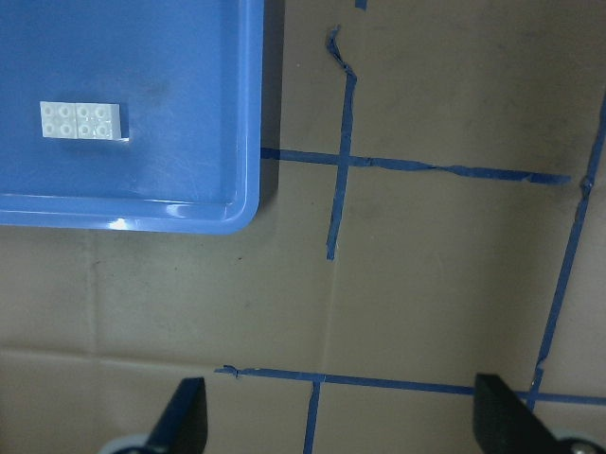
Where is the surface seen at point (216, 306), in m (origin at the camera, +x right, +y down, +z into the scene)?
(-0.093, 0.084, 0.463)

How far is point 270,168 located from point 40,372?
1.132 ft

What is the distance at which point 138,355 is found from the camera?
479 mm

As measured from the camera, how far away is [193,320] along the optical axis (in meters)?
0.467

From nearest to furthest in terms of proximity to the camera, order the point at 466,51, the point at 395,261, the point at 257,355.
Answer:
the point at 466,51 < the point at 395,261 < the point at 257,355

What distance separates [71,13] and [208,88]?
138 mm

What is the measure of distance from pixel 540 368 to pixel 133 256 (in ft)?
1.466

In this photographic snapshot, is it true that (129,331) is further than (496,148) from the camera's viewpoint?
Yes

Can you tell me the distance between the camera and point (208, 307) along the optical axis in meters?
0.463

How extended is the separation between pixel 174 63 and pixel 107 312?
0.265 m

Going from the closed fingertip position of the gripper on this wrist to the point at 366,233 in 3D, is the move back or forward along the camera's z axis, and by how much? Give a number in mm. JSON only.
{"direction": "forward", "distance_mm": 278}

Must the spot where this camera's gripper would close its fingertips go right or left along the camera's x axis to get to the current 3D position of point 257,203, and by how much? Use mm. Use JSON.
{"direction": "left", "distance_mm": 56}

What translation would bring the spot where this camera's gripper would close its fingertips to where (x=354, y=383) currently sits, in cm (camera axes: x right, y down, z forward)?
(4.2, 11.4, 32.1)

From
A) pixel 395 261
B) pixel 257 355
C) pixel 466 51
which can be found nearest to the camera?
pixel 466 51

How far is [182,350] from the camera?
47.6 cm

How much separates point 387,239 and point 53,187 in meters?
0.336

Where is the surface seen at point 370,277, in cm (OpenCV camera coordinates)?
(6.7, 5.2, 45.0)

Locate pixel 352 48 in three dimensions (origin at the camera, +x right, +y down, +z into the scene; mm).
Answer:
(43, -161, 396)

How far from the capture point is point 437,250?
1.449 feet

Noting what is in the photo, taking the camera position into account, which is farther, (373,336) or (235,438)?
(235,438)

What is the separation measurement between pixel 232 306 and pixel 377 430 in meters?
0.217

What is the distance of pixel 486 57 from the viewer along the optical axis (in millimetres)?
396

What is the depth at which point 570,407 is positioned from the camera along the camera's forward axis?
0.485 meters

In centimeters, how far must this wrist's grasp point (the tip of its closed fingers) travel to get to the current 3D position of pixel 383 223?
29.0

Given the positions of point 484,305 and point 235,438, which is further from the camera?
point 235,438

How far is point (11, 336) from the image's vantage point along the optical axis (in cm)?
47.6

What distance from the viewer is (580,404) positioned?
19.04 inches
